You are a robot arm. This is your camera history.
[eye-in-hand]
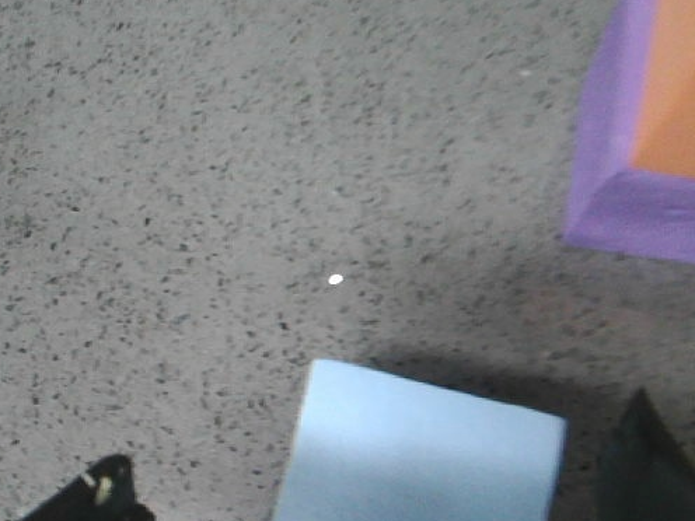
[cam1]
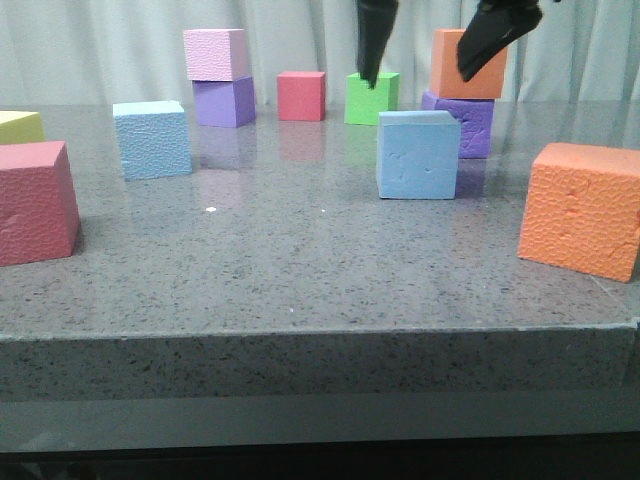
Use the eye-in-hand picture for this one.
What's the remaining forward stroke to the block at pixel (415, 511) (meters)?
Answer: 0.031 m
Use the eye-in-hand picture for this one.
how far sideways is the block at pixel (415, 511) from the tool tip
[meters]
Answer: 0.010 m right
